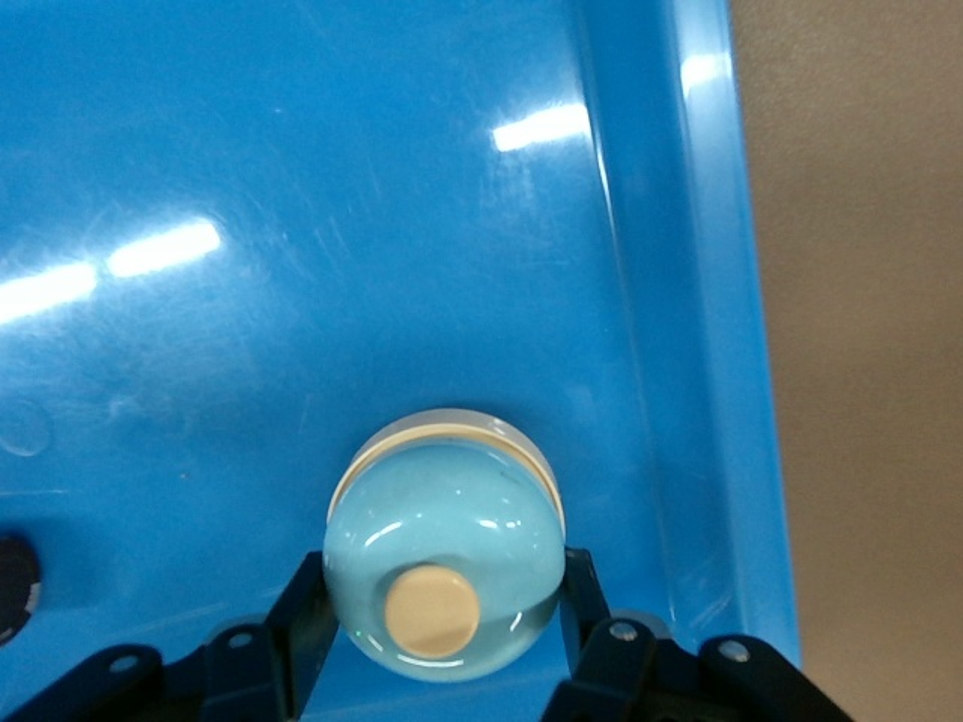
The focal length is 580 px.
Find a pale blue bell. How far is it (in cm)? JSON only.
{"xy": [444, 558], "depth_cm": 12.3}
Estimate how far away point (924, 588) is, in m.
0.181
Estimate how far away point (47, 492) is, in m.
0.167
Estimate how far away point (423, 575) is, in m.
0.121
